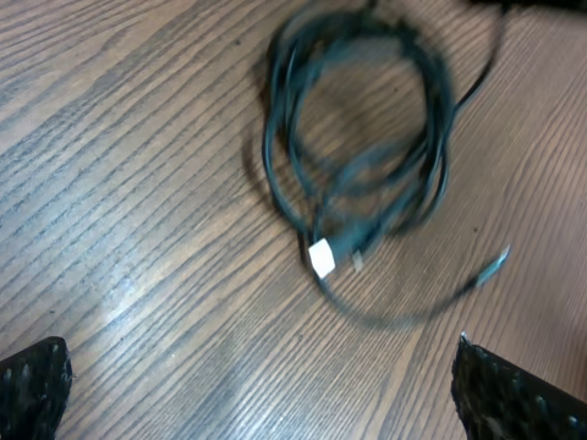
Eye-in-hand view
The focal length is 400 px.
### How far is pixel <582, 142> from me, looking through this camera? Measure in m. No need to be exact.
0.50 m from the camera.

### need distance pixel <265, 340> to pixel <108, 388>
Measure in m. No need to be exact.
Looks like 0.09 m.

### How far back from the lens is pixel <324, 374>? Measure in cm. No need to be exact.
Roughly 25 cm from the viewpoint.

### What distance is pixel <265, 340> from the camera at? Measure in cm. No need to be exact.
The depth is 24 cm.

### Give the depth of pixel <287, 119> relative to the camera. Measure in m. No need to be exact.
0.28 m from the camera.

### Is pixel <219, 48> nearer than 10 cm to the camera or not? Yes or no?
No

